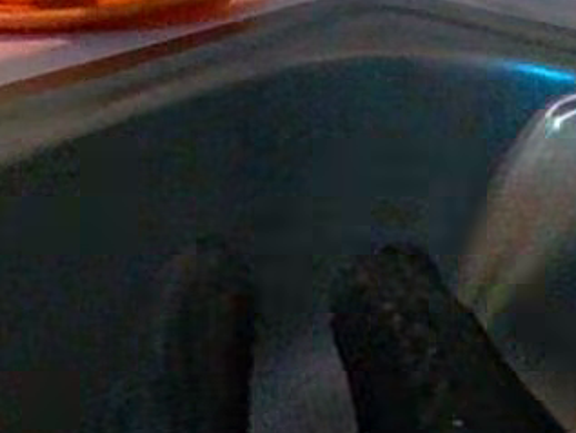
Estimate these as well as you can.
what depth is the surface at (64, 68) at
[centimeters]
27.7 centimeters.

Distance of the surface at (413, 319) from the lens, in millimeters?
79 millimeters.

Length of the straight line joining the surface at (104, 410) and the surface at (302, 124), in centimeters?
24.8 centimeters.

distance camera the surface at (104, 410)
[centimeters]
6.7 centimeters.

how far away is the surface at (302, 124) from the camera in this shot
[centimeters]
30.7 centimeters.

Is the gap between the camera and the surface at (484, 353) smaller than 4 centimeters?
No.

